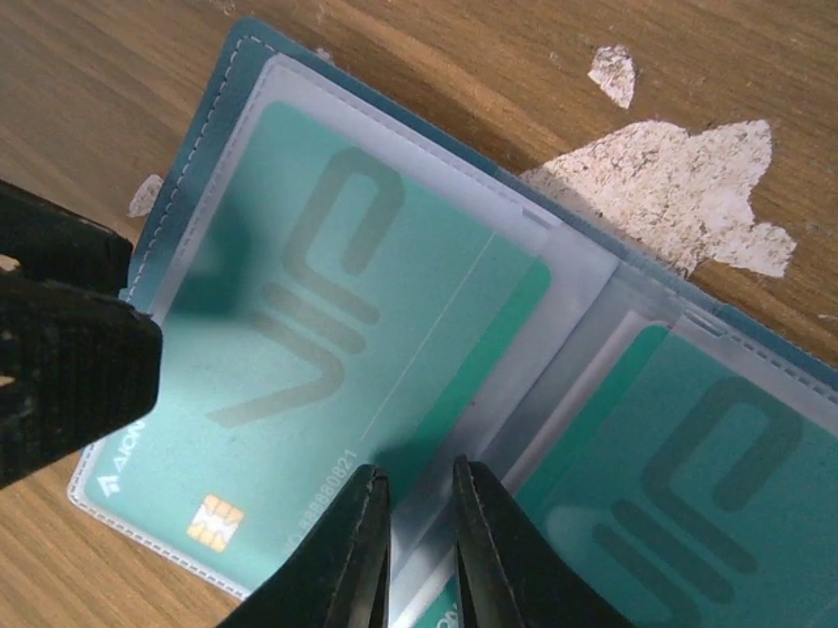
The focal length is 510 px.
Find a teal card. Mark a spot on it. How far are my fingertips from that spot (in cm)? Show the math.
Where the fingertips would meet: at (423, 492), depth ≈ 9.6 cm
Teal card: at (345, 310), depth ≈ 8.9 cm
Forward = object depth - fingertip depth = 8.9 - 9.6 = -0.7 cm
Right of the fingertips ≈ -1.4 cm
Down from the fingertips ≈ -3.4 cm
Distance = √(forward² + right² + down²) = √((-0.7)² + (-1.4)² + (-3.4)²) = 3.7 cm
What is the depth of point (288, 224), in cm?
8.7
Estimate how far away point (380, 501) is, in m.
0.085
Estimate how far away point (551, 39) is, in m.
0.089
